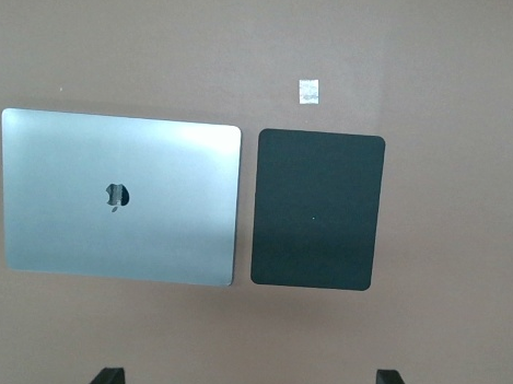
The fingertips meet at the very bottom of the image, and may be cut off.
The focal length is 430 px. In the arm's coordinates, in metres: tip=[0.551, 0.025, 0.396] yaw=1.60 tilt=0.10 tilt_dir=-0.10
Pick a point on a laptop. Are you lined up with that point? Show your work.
Laptop: pixel (118, 198)
Going straight down, the gripper lands at: (274, 209)
Error right in the picture ~ -0.200 m
Error up in the picture ~ 0.021 m
Picture right, in the arm's axes = (cos(yaw), sin(yaw)) = (cos(1.60), sin(1.60)) = (-0.029, 1.000)
Picture up, in the arm's axes = (-sin(yaw), cos(yaw)) = (-1.000, -0.029)
Move = error right * picture right + error up * picture up = -0.200 * (-0.029, 1.000) + 0.021 * (-1.000, -0.029) = (-0.015, -0.201) m
New position = tip + move = (0.551, 0.025) + (-0.015, -0.201) = (0.536, -0.176) m
Distance to move = sqrt((-0.015)**2 + (-0.201)**2) = 0.202 m
Lined up (within 0.02 m)? 0.202 >= 0.02, so no
